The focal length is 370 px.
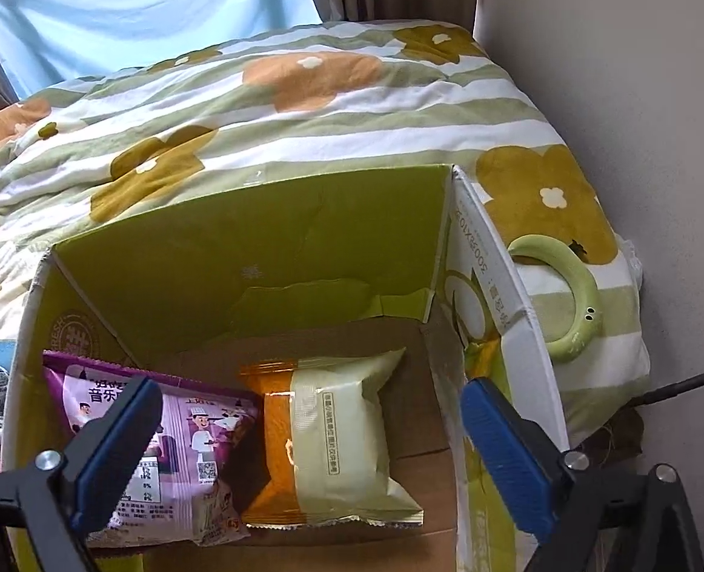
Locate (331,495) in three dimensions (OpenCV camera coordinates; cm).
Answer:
(-0.8, 10.5, 16.6)

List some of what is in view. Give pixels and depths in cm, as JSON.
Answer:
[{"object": "purple bag", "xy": [187, 446], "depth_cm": 15.8}, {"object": "orange bag", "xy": [337, 440], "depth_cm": 17.5}, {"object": "box", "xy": [248, 240], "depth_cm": 20.4}]

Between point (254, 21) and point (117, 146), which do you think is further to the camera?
point (254, 21)

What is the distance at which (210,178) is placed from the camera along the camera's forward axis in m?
0.580

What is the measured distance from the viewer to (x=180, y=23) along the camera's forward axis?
3.100 feet

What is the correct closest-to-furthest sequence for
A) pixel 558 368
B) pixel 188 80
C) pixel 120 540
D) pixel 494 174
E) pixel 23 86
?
1. pixel 120 540
2. pixel 558 368
3. pixel 494 174
4. pixel 188 80
5. pixel 23 86

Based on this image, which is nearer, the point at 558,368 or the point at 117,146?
the point at 558,368

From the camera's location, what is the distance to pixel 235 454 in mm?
188

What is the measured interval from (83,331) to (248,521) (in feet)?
0.517

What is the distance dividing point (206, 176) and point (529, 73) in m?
0.859

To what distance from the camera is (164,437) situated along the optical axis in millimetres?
153

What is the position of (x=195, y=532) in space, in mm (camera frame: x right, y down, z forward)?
(-75, 126, 145)

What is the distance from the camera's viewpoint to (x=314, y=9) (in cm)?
102.5

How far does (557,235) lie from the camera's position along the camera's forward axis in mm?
505

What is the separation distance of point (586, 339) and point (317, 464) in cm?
41.8

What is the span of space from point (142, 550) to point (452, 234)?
0.236 m

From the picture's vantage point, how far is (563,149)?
0.580 metres

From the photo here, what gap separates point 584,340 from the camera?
0.422 m
